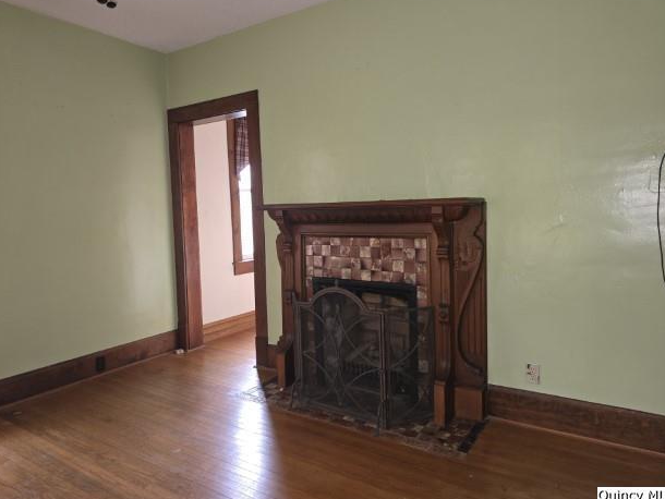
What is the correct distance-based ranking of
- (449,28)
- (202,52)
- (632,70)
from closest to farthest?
(632,70)
(449,28)
(202,52)

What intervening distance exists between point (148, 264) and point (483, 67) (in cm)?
303

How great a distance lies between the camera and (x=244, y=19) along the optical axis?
3.41m

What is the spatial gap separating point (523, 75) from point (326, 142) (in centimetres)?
130

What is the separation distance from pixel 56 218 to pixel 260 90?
1.74m

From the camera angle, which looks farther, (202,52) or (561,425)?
(202,52)

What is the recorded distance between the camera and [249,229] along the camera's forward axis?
5358 mm

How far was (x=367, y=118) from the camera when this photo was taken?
3.05 metres

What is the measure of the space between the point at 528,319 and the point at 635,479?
855mm

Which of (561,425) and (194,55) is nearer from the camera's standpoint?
(561,425)

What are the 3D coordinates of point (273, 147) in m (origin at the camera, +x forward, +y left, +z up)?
(3.52, 0.45, 0.76)

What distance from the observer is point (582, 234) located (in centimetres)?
245

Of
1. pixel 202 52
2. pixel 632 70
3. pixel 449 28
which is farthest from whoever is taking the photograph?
pixel 202 52

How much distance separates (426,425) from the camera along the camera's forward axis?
2.69 m

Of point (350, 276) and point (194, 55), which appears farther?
point (194, 55)

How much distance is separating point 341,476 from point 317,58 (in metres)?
2.60

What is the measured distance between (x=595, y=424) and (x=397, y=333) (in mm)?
1128

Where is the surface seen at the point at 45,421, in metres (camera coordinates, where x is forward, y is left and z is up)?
(2.87, 1.76, -1.05)

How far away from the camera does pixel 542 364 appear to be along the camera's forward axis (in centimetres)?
262

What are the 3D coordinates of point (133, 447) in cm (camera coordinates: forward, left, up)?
(252, 107, -106)

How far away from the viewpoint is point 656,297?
2302 mm

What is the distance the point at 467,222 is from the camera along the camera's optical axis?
8.91 feet

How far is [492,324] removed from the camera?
2.74 meters
